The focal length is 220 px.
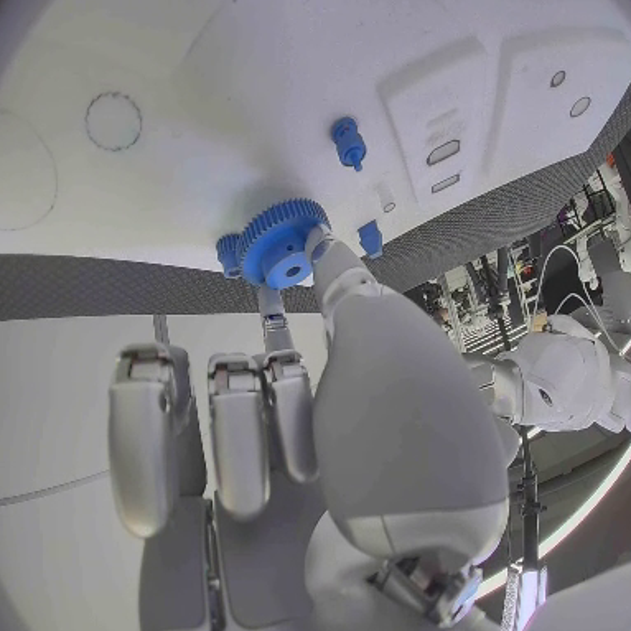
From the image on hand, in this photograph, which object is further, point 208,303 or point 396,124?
point 208,303

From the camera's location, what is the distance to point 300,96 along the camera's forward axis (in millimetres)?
79

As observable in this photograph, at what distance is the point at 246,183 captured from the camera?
115 millimetres

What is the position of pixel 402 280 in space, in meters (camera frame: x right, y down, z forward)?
(0.196, -0.064, 0.478)

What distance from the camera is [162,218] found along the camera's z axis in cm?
11.1

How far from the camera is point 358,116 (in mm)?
94

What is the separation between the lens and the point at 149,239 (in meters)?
0.121

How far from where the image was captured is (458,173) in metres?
0.142

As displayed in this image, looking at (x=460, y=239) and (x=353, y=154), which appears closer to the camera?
(x=353, y=154)

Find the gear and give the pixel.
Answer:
[282, 243]

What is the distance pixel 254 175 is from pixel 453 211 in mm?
223

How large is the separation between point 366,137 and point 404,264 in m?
0.290

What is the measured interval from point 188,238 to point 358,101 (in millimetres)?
124

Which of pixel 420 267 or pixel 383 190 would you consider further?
pixel 420 267

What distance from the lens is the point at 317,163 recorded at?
119 millimetres

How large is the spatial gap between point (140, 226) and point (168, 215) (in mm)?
20

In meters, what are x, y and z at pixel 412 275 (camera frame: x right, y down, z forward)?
(0.215, -0.072, 0.464)

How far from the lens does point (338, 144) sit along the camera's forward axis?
9.9cm
